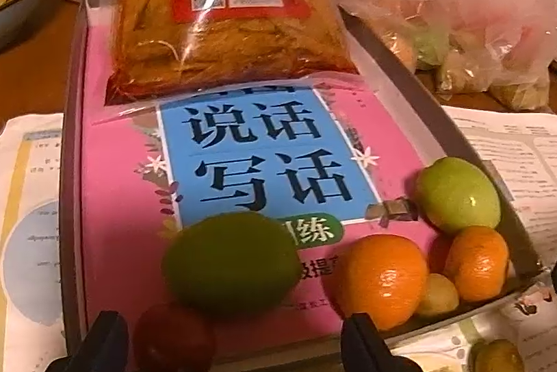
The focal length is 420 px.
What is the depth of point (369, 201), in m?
0.231
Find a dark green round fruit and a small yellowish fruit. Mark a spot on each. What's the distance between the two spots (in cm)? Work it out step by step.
Dark green round fruit: pixel (230, 262), depth ≈ 15.4 cm
Small yellowish fruit: pixel (437, 294), depth ≈ 17.2 cm
Gap in the image plane ≈ 9.4 cm
Depth gap = 17.2 − 15.4 = 1.8 cm
Straight-line distance = √(gap in the image plane² + depth gap²) = √(9.4² + 1.8²) = 9.6 cm
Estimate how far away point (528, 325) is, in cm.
20.0
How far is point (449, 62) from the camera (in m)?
0.332
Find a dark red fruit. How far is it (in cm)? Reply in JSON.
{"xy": [176, 341], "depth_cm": 14.0}
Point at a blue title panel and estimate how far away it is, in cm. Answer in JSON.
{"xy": [248, 180], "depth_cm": 22.8}
